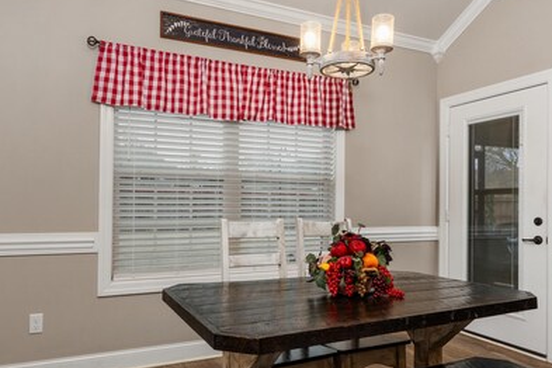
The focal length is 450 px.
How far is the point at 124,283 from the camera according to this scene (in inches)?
120

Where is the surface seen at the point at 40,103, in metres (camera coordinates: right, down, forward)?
(-1.52, -0.52, 2.84)

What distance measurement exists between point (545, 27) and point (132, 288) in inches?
140

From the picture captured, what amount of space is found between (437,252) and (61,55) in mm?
3580

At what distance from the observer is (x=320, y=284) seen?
6.70 ft

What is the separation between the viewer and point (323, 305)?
190 centimetres

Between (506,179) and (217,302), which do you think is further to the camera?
(506,179)

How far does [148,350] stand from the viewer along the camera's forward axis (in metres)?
3.07

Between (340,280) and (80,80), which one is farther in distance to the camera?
(80,80)

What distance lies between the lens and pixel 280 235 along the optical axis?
2.70 meters

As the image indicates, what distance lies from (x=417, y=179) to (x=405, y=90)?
83 cm

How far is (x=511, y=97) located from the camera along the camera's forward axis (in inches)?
144

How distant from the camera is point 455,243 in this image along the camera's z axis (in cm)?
413

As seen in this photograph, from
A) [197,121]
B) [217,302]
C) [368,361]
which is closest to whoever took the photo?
[217,302]

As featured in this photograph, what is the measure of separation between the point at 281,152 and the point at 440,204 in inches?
66.3

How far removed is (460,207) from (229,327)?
3.18 meters

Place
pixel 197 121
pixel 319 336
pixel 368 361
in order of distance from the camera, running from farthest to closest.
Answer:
pixel 197 121, pixel 368 361, pixel 319 336

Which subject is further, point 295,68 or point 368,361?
point 295,68

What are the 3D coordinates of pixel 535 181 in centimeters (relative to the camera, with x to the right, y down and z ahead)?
(195, -1, 346)

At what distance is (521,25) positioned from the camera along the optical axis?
11.9ft

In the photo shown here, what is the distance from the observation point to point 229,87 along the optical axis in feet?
11.2

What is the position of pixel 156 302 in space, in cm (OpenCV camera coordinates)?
(-85, 85, 314)

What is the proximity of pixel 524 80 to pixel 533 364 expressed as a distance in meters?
2.11
